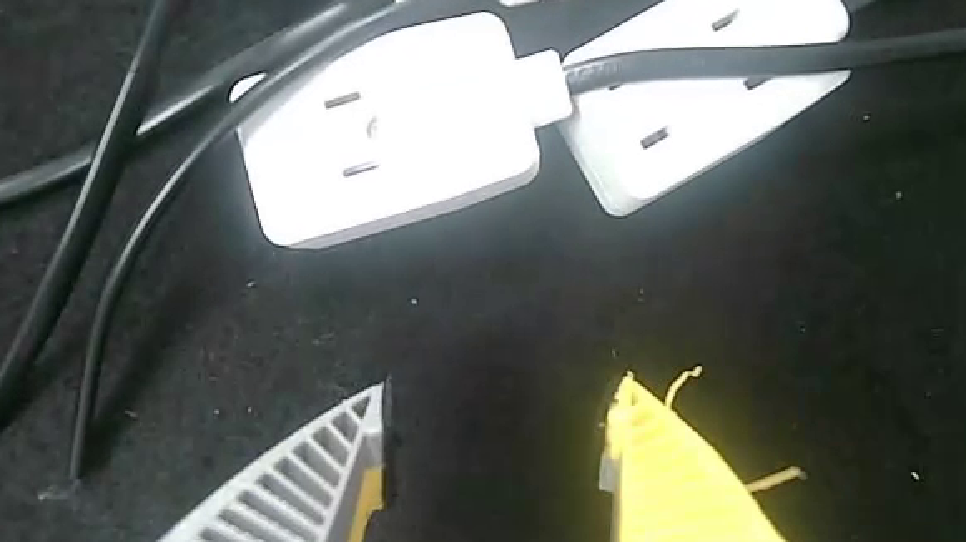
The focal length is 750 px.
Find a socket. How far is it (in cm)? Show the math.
Position in the image: (394, 132)
Opposite edges: (246, 171), (552, 84)
Span in pixels = √((552 − 246)² + (171 − 84)²) = 318 px
True span ≈ 5.5 cm
Depth = focal length × true span / span in pixels = 750 × 5.5 / 318 = 13.0 cm
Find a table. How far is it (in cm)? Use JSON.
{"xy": [885, 414], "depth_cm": 15.5}
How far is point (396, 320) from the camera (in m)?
0.153
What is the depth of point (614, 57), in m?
0.130
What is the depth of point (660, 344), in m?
0.154
